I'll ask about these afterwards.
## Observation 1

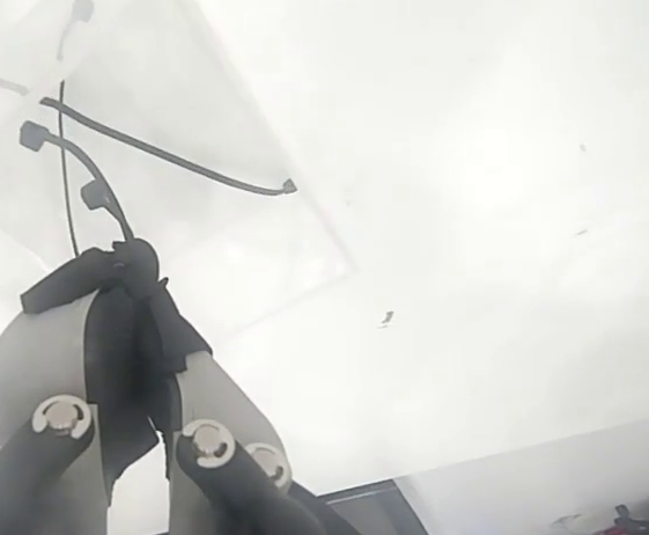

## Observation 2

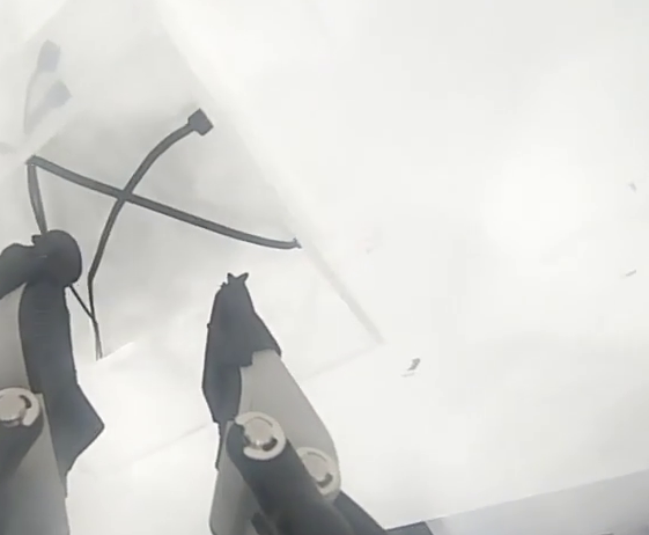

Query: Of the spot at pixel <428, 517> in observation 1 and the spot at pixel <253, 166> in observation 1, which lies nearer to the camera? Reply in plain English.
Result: Of the two, the spot at pixel <428, 517> in observation 1 and the spot at pixel <253, 166> in observation 1, the one nearest the camera is the spot at pixel <253, 166> in observation 1.
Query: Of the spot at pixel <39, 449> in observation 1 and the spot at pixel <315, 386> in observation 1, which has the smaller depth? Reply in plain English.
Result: When the spot at pixel <39, 449> in observation 1 and the spot at pixel <315, 386> in observation 1 are compared by distance to the camera, the closer is the spot at pixel <39, 449> in observation 1.
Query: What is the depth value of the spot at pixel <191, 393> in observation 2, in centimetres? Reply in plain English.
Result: From where the picture was taken, the spot at pixel <191, 393> in observation 2 is about 20.2cm away.
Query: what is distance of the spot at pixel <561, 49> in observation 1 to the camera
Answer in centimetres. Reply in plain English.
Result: From where the picture was taken, the spot at pixel <561, 49> in observation 1 is about 18.4cm away.
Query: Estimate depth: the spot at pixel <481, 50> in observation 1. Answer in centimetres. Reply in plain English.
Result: The distance from the camera to the spot at pixel <481, 50> in observation 1 is 17.3cm.
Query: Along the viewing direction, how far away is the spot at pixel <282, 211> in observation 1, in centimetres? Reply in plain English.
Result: From where the picture was taken, the spot at pixel <282, 211> in observation 1 is about 18.7cm away.
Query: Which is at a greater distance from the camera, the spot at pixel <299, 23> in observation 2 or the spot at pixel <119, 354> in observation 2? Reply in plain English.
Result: Between the spot at pixel <299, 23> in observation 2 and the spot at pixel <119, 354> in observation 2, the one lying at greater depth is the spot at pixel <119, 354> in observation 2.
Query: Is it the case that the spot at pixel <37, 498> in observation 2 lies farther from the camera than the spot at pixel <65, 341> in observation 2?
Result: no
